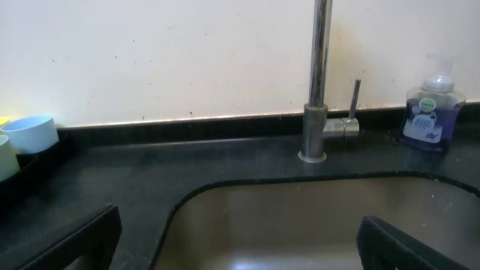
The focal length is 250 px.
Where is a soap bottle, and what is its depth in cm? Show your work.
Pixel: (436, 102)
Edge pixels: (418, 147), (450, 57)
Apparent span = sqrt((450 - 418)**2 + (147 - 57)**2) = 96 px
True span ~ 15.9 cm
Distance = focal length * true span / apparent span = 250 * 15.9 / 96 = 41.4 cm
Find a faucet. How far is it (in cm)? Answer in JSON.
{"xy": [320, 128], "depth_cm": 39.3}
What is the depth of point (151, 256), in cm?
27.6
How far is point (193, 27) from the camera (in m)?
0.436
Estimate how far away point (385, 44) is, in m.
0.452
